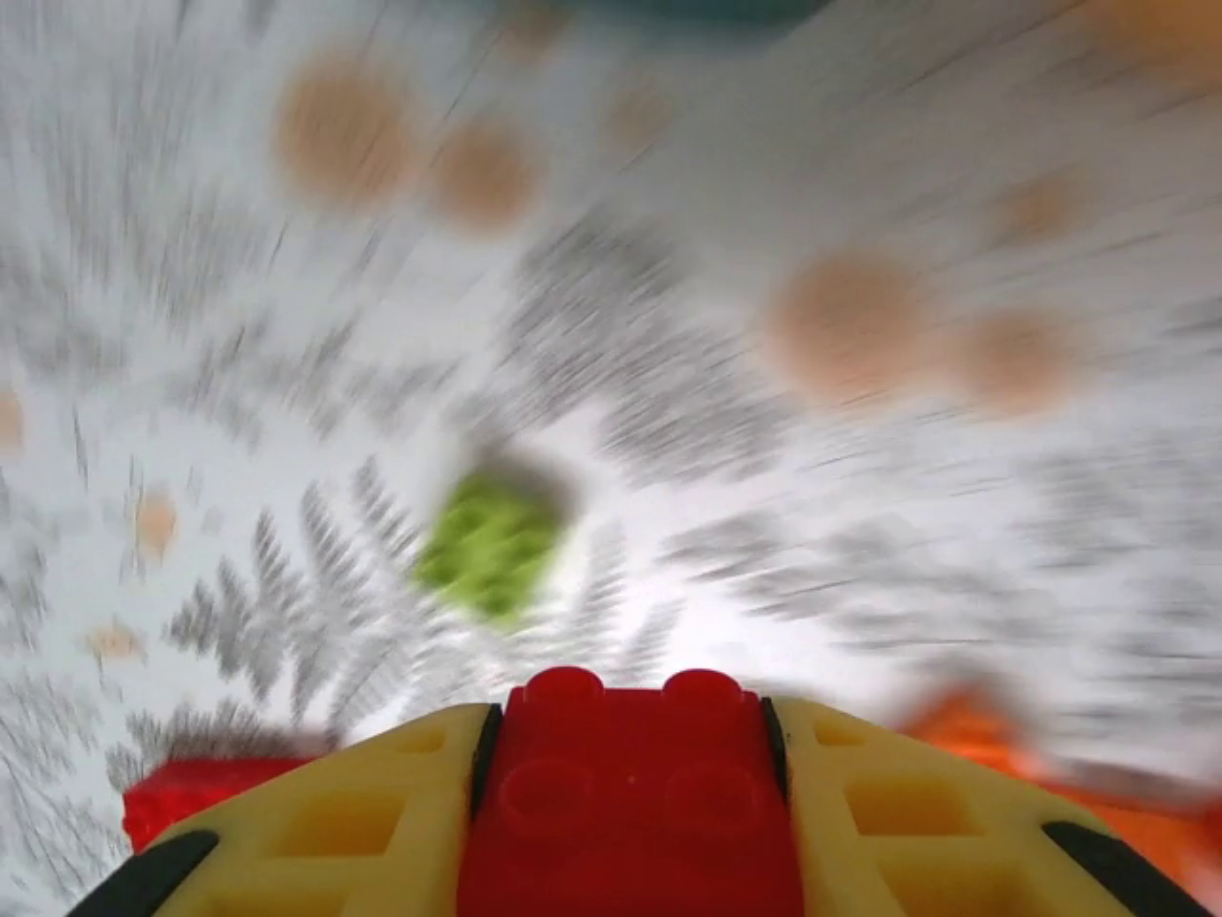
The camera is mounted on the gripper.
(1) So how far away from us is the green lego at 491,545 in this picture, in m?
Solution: 0.195 m
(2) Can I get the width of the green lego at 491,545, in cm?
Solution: 3.2 cm
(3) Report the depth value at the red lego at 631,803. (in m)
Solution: 0.076 m
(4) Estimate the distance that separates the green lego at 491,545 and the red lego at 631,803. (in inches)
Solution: 4.9 in
